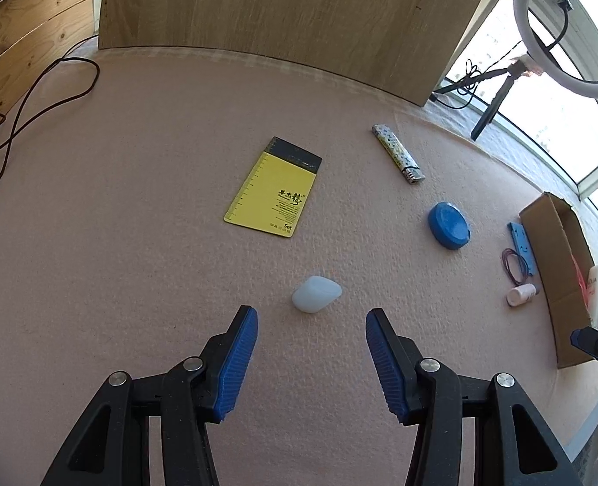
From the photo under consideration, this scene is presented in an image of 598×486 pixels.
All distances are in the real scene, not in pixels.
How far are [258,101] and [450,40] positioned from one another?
30.7 cm

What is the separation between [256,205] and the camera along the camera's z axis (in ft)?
0.641

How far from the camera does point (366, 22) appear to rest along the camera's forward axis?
0.265 metres

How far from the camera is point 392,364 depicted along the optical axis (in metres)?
0.080

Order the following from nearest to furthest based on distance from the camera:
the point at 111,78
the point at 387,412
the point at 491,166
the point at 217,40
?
the point at 387,412
the point at 111,78
the point at 217,40
the point at 491,166

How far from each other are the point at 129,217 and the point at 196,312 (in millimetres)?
86

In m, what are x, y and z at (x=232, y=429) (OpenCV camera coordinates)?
(-0.040, 0.108, 0.125)

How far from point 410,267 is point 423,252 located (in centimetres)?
2.4

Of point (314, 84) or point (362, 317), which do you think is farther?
point (314, 84)

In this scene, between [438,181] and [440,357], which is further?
[438,181]

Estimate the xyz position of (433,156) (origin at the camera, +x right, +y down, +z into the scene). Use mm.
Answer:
(170, -110, 297)

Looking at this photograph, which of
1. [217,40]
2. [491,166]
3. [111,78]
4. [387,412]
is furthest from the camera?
[491,166]

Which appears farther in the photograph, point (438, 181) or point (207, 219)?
point (438, 181)

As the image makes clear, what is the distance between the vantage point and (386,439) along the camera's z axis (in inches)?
5.49

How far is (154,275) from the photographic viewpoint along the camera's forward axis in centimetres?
15.3

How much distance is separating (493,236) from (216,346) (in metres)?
0.324

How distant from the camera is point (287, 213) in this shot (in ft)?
0.653

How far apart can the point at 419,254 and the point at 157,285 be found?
0.206m

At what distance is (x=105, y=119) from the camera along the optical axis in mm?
196

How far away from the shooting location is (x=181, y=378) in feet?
0.230

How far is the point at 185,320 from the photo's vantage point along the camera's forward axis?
14.7 cm

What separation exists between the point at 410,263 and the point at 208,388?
18.7 centimetres

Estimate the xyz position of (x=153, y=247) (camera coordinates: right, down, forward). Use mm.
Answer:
(-98, 3, 161)
